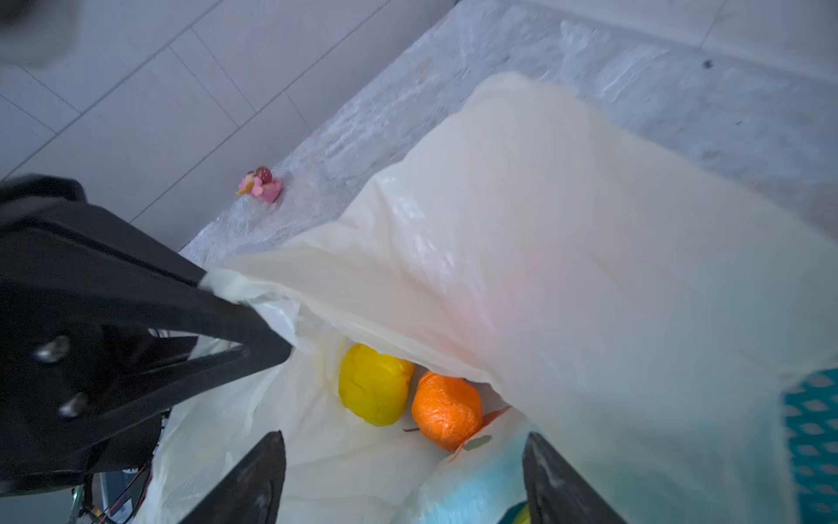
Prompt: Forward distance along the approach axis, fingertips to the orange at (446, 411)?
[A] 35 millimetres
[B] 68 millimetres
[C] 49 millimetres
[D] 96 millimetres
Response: D

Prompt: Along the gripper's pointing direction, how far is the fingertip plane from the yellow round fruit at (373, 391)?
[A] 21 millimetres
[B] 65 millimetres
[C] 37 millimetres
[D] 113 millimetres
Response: D

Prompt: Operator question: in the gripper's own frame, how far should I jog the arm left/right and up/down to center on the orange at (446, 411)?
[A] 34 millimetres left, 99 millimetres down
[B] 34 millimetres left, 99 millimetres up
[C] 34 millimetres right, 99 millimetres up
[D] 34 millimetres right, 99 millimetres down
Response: D

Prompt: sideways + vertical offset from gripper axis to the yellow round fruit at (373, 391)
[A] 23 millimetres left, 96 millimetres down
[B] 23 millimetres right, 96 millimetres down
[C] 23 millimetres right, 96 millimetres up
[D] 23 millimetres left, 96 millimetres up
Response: A

